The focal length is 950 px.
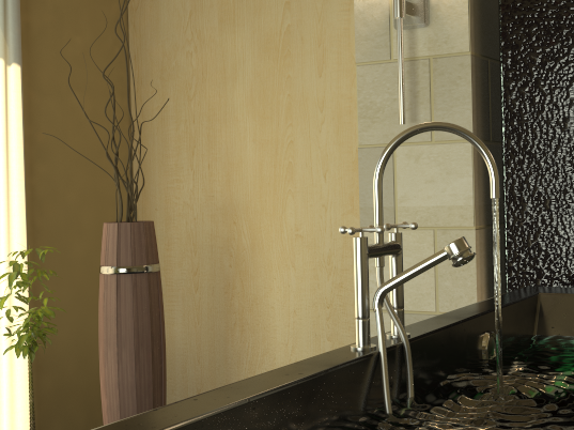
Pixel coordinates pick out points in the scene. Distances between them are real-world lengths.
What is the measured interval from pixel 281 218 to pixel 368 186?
0.69 meters

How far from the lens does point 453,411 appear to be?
71.8 inches

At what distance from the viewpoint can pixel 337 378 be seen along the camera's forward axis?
174 cm

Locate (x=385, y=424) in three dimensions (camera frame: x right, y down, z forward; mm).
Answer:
(182, 386, 1751)

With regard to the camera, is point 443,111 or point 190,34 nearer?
point 443,111

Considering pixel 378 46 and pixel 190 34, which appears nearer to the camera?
pixel 378 46

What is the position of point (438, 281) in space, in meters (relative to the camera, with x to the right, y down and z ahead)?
(0.55, 0.24, 3.41)

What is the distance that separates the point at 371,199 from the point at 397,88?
42cm

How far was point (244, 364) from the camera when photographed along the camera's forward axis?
4276 millimetres

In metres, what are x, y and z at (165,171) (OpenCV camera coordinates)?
(-0.57, -0.20, 4.48)

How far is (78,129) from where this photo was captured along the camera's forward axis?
429 centimetres

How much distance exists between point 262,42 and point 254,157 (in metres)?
0.51

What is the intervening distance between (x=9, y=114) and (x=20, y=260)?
1.95 ft

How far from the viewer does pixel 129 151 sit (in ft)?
11.9

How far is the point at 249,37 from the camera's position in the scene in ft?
13.8

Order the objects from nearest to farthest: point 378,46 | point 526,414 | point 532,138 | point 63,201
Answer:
point 526,414, point 532,138, point 378,46, point 63,201

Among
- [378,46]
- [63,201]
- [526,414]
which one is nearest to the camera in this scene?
[526,414]

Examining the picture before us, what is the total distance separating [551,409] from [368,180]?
1.80m

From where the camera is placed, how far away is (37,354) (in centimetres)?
408

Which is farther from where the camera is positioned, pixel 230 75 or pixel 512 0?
pixel 230 75

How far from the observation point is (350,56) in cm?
393

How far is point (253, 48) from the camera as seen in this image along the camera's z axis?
4.19 m

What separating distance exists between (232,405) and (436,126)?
31.1 inches
